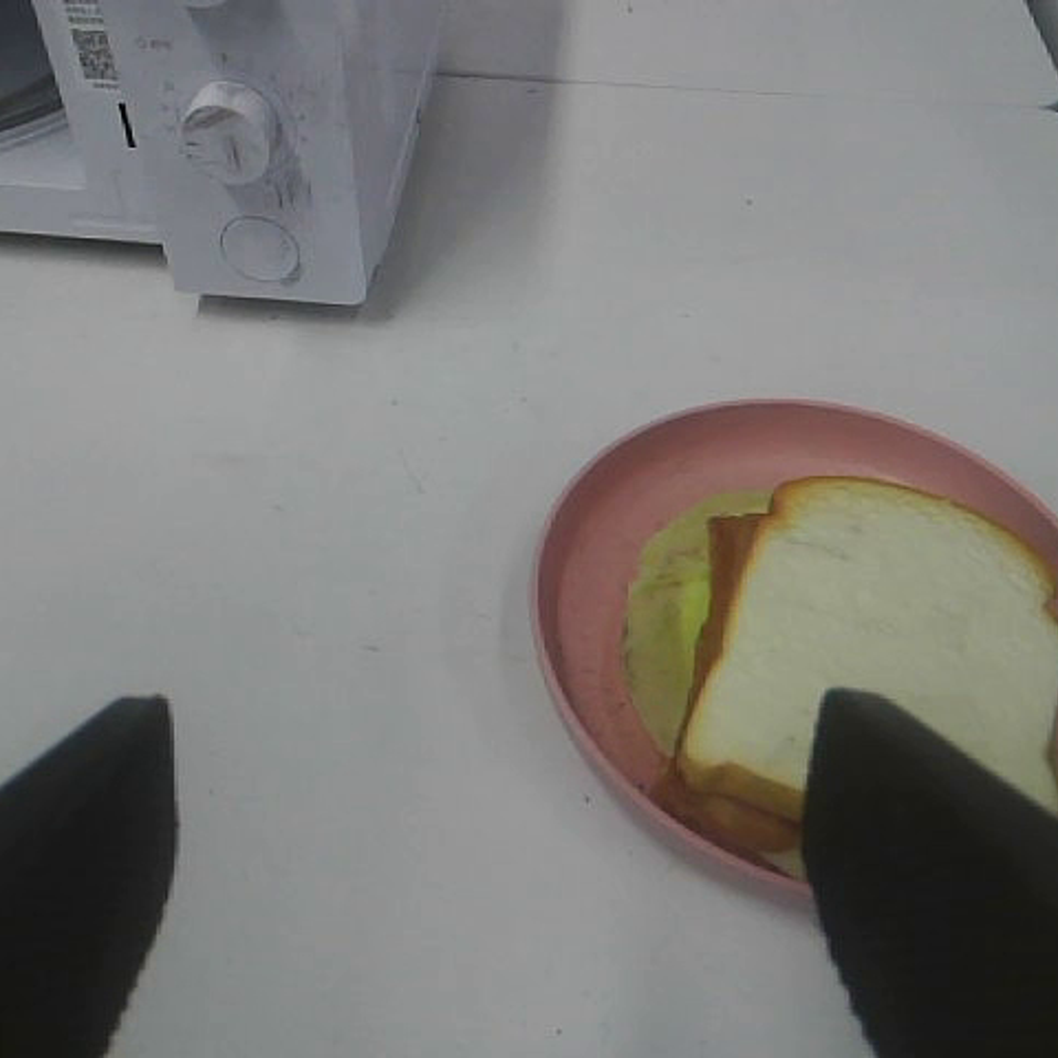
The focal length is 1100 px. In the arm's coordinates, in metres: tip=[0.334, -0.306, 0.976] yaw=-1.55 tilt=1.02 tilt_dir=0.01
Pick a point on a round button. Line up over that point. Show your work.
Round button: at (258, 247)
Where the gripper would land: below the picture
Offset right in the picture ≈ -0.093 m
Offset up in the picture ≈ 0.341 m
Picture right, in the arm's axes = (cos(yaw), sin(yaw)) = (cos(-1.55), sin(-1.55)) = (0.021, -1.000)
Picture up, in the arm's axes = (-sin(yaw), cos(yaw)) = (1.000, 0.021)
Move = offset right × picture right + offset up × picture up = -0.093 × (0.021, -1.000) + 0.341 × (1.000, 0.021) = (0.339, 0.100) m
Goal = tip + move = (0.334, -0.306) + (0.339, 0.100) = (0.673, -0.206) m
Length of the move = √(0.339² + 0.100²) = 0.353 m
Lined up before the move (within 0.02 m)? 0.353 ≥ 0.02, so no
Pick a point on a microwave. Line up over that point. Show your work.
Microwave: at (239, 133)
Where the gripper would land: below the picture
Offset right in the picture ≈ -0.090 m
Offset up in the picture ≈ 0.329 m
Picture right, in the arm's axes = (cos(yaw), sin(yaw)) = (cos(-1.55), sin(-1.55)) = (0.021, -1.000)
Picture up, in the arm's axes = (-sin(yaw), cos(yaw)) = (1.000, 0.021)
Move = offset right × picture right + offset up × picture up = -0.090 × (0.021, -1.000) + 0.329 × (1.000, 0.021) = (0.327, 0.097) m
Goal = tip + move = (0.334, -0.306) + (0.327, 0.097) = (0.661, -0.209) m
Length of the move = √(0.327² + 0.097²) = 0.341 m
Lined up before the move (within 0.02 m)? 0.341 ≥ 0.02, so no
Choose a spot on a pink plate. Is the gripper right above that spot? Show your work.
Pink plate: at (646, 479)
Where the gripper would land: below the picture
Offset right in the picture ≈ 0.075 m
Offset up in the picture ≈ 0.225 m
Picture right, in the arm's axes = (cos(yaw), sin(yaw)) = (cos(-1.55), sin(-1.55)) = (0.021, -1.000)
Picture up, in the arm's axes = (-sin(yaw), cos(yaw)) = (1.000, 0.021)
Move = offset right × picture right + offset up × picture up = 0.075 × (0.021, -1.000) + 0.225 × (1.000, 0.021) = (0.227, -0.070) m
Goal = tip + move = (0.334, -0.306) + (0.227, -0.070) = (0.561, -0.376) m
Length of the move = √(0.227² + (-0.070)²) = 0.238 m
Lined up (within 0.02 m)? 0.238 ≥ 0.02, so no
